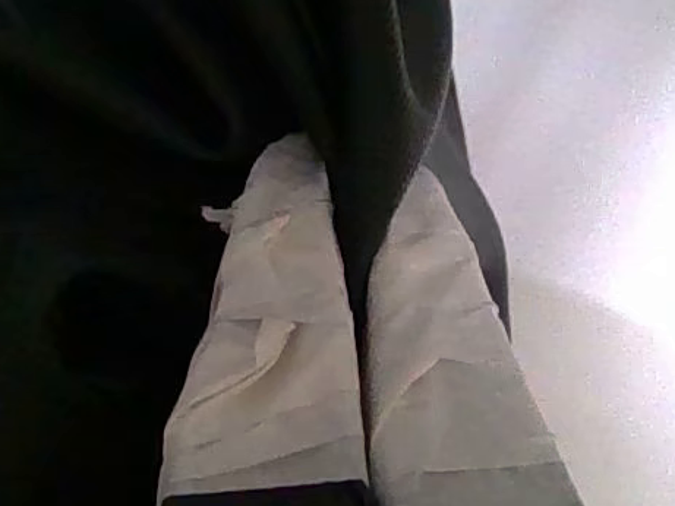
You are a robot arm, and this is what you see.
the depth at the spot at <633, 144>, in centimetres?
50.9 centimetres
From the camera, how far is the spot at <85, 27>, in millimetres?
126 millimetres
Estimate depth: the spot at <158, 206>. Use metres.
0.128 metres
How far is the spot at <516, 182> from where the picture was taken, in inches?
21.2 inches
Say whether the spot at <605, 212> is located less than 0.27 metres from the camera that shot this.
no
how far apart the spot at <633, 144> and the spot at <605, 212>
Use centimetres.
4.7 centimetres
